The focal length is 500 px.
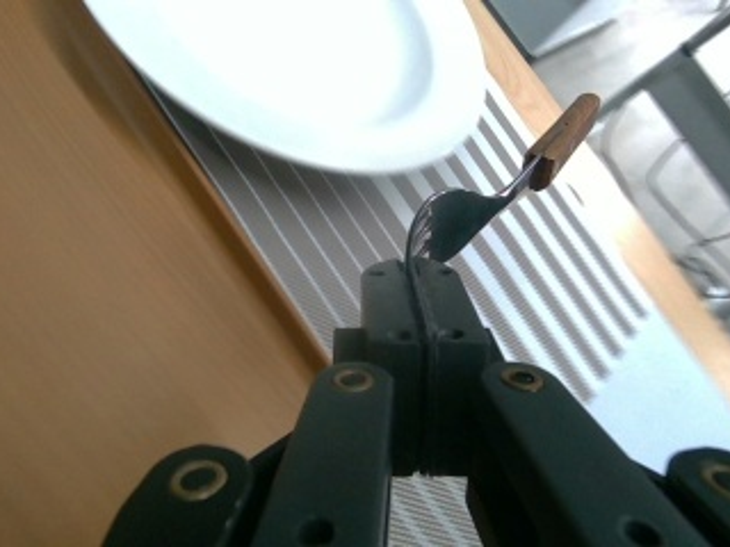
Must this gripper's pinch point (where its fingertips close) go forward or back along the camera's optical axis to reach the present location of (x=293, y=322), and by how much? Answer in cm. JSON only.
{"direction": "forward", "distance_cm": 7.8}

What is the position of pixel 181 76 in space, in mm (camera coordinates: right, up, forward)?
(-71, 77, 192)

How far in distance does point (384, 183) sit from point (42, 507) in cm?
19.0

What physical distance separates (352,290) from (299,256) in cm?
2.8

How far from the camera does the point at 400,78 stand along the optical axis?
27.4 cm

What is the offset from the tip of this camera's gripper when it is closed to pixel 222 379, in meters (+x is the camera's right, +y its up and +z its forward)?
(-0.059, -0.032, 0.065)

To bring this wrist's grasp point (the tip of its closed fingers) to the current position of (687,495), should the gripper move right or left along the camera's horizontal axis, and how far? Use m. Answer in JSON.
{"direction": "right", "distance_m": 0.028}

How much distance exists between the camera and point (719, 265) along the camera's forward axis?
5.971 feet

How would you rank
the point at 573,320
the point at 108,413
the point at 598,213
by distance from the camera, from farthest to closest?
the point at 598,213
the point at 573,320
the point at 108,413

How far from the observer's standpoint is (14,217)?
0.166 metres

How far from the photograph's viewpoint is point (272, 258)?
209mm

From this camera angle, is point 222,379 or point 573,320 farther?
point 573,320

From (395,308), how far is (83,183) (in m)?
0.146

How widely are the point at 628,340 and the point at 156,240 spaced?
0.268m

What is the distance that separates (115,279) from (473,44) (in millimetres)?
236

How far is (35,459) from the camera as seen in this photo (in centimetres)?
14.4

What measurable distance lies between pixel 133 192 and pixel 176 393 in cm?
7.9

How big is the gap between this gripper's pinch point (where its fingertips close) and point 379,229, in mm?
133

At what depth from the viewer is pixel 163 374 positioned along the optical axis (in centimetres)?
16.9

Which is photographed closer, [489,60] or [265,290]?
[265,290]

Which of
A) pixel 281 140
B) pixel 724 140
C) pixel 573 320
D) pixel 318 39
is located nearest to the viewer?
pixel 281 140

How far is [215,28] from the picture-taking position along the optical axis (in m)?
0.229

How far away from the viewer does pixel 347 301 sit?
0.218m

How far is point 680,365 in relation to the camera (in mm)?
313

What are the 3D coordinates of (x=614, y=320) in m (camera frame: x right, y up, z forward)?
(0.151, -0.028, 0.300)

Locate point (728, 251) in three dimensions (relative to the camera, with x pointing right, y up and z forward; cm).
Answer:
(139.4, 8.3, 189.5)

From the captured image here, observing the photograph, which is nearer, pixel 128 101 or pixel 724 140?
pixel 128 101
